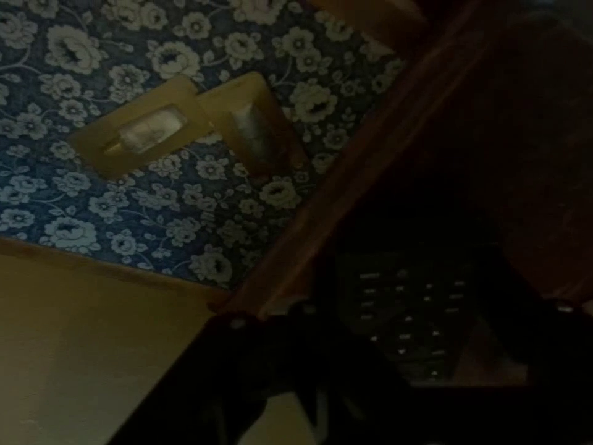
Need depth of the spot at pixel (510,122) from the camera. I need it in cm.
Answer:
It's roughly 13.7cm from the lens.
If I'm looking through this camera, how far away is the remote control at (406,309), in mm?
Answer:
Maybe 160mm.
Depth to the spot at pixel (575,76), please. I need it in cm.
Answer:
Roughly 12.8cm.
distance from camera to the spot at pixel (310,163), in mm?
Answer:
Approximately 252mm.
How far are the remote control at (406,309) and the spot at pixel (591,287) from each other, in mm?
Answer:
I'd say 119mm.
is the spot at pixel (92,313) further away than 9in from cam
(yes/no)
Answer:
yes
